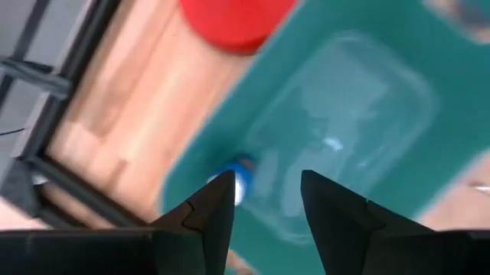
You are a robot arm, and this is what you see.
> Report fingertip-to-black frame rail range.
Around 13.8 inches to the black frame rail.
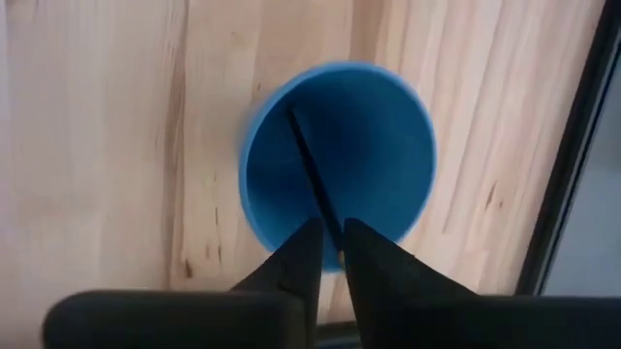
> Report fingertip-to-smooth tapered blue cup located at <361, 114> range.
Around 3.2 inches to the smooth tapered blue cup.
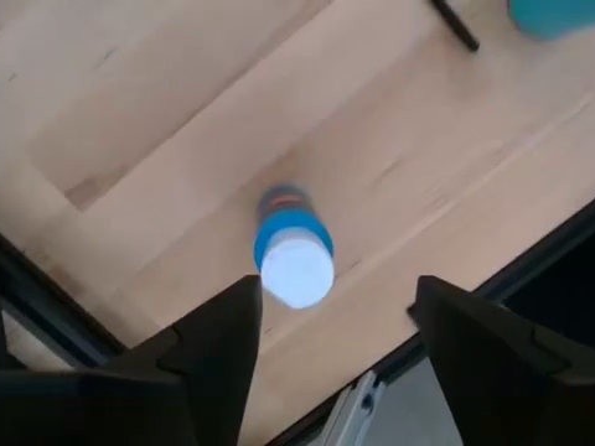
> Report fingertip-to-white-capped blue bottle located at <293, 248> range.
Around 1.6 inches to the white-capped blue bottle located at <293, 248>.
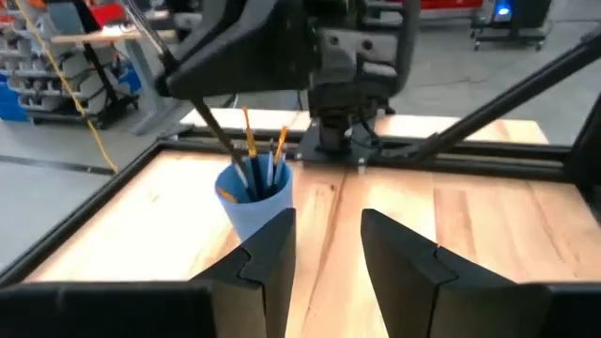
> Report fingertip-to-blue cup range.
Around 8.5 inches to the blue cup.
